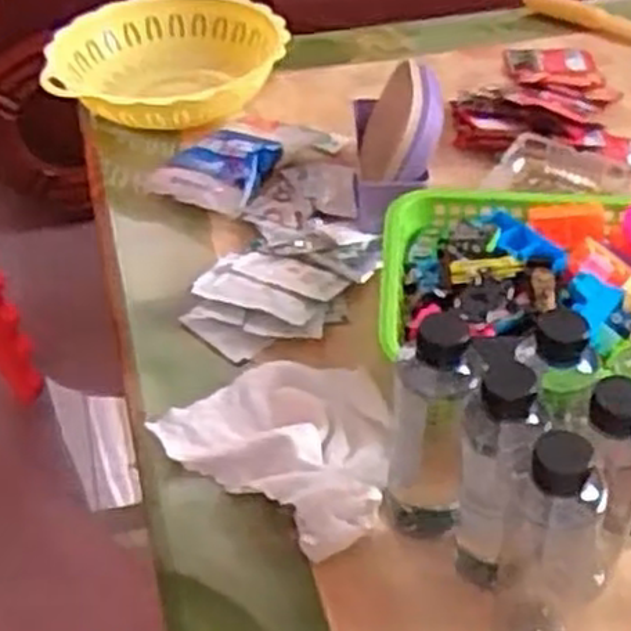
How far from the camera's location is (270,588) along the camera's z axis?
654 millimetres

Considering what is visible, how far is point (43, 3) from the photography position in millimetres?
1546

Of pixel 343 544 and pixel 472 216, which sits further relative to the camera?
pixel 472 216

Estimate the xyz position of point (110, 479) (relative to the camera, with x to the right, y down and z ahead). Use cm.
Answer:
(-28.7, 23.0, 141.9)

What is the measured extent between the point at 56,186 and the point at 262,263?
90.0 centimetres

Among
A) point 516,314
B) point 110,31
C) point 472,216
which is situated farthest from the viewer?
point 110,31

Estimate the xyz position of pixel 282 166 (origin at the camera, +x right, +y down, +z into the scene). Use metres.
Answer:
(-0.032, -0.151, 1.012)

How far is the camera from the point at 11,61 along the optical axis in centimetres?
149.9

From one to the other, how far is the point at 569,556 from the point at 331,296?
11.90 inches

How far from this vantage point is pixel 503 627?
62.8 cm

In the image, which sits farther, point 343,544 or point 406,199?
point 406,199

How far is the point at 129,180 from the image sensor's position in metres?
1.069

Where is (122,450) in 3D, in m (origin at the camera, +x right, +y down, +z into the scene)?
(-0.266, 0.187, 1.401)

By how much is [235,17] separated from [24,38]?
485 mm

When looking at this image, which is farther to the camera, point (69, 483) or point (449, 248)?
point (69, 483)

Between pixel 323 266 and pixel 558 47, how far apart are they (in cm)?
49.5

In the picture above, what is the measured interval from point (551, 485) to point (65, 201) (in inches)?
52.75

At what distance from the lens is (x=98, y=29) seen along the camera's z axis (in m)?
1.126

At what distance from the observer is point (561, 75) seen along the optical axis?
111.2cm

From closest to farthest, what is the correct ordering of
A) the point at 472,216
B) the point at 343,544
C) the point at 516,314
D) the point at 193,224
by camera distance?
the point at 343,544
the point at 516,314
the point at 472,216
the point at 193,224

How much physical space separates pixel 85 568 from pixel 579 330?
1.031 metres

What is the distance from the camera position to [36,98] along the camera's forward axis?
4.953ft

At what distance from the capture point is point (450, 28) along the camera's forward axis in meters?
1.216
